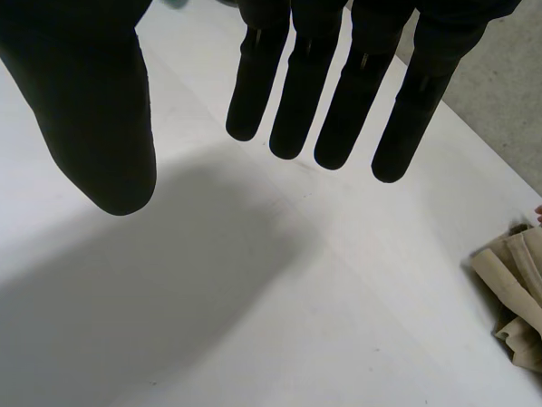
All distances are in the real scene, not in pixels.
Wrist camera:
The point at 140,219 and the point at 498,183: distance? 0.456 m
The point at 237,334 and the point at 154,278: distance? 0.048 m
The point at 13,362 and the point at 107,349: distance? 0.033 m
Please report the distance between the lens and the point at 237,334. 0.175 m
